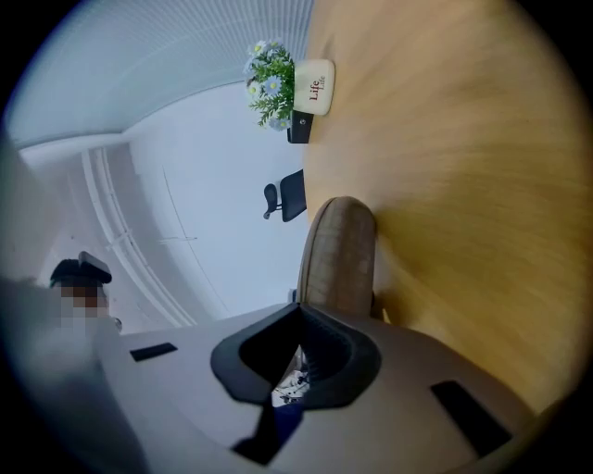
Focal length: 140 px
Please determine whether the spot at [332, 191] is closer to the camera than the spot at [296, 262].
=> yes
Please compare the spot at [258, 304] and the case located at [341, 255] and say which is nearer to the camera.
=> case located at [341, 255]
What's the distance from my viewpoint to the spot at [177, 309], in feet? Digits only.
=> 5.5
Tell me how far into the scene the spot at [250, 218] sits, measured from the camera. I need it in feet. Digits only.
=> 4.8
